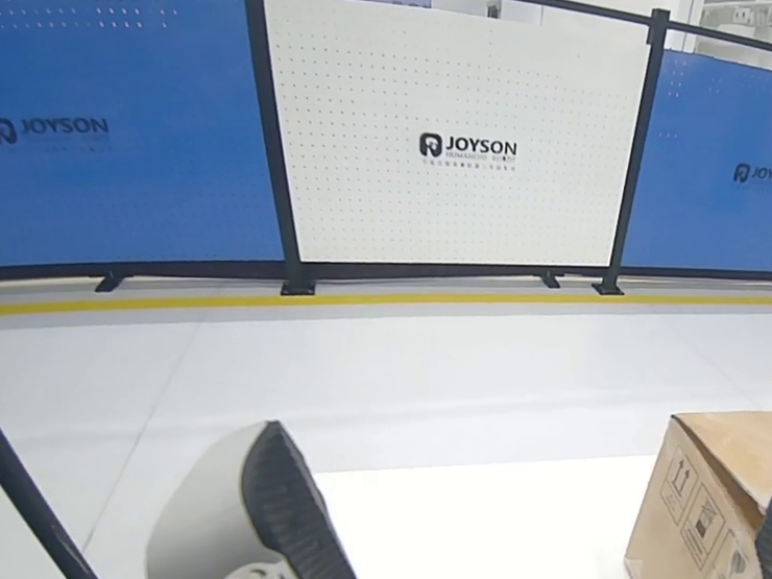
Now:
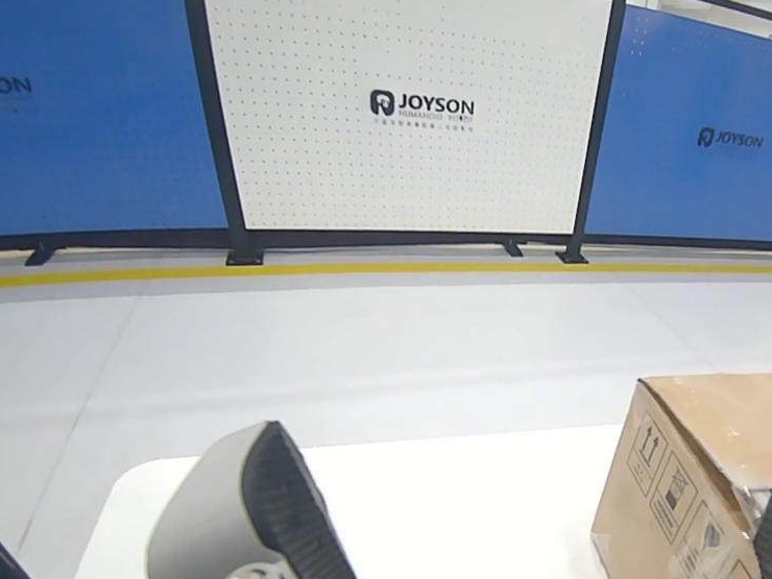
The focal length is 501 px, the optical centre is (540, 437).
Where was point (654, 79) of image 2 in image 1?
[691, 118]
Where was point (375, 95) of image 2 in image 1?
[424, 138]
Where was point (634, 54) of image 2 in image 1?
[672, 96]
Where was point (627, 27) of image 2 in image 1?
[665, 70]
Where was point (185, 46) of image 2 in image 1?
[251, 94]
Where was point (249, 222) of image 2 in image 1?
[304, 255]
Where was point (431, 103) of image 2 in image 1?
[476, 145]
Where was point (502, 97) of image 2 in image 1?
[543, 138]
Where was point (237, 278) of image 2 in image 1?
[290, 307]
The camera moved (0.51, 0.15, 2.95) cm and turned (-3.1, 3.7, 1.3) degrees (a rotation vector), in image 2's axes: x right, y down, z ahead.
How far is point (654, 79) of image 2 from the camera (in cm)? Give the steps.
Same point in image 1: (691, 118)
Lens distortion: too large to triangulate
Depth: about 216.2 cm
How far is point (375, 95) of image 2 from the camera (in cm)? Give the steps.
Same point in image 1: (424, 138)
Lens distortion: too large to triangulate
Depth: about 186.0 cm
